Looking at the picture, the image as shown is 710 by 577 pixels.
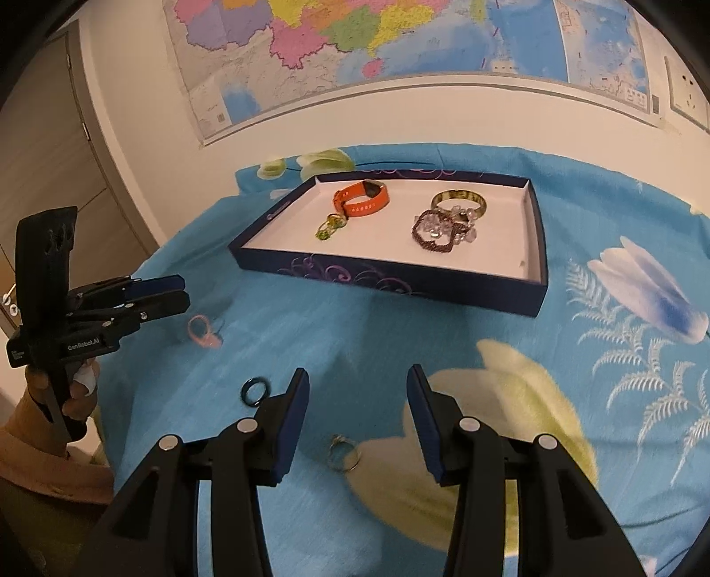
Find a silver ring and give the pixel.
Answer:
(343, 452)

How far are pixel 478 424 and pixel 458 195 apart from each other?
0.933 feet

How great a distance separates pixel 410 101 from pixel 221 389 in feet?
1.396

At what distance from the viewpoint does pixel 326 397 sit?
16.0cm

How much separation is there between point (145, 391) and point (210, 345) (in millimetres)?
87

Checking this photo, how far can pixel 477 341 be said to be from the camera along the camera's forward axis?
0.162m

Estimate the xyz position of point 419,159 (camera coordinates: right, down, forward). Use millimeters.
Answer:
(92, -219, 353)

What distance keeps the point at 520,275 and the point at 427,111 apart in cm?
28.7

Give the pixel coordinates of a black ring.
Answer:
(254, 392)

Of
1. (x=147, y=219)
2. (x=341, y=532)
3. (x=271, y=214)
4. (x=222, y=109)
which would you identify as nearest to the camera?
(x=341, y=532)

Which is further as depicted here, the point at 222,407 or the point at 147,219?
the point at 147,219

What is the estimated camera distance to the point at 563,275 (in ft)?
0.579

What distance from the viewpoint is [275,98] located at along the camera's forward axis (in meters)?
0.386

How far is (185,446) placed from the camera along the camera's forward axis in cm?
6.6

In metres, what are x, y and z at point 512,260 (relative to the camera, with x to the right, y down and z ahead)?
(0.132, -0.039, 0.202)

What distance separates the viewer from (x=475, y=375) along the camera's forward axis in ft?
0.478

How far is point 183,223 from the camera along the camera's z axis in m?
0.913

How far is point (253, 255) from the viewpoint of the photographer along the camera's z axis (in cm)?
25.8

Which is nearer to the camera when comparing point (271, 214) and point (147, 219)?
point (271, 214)
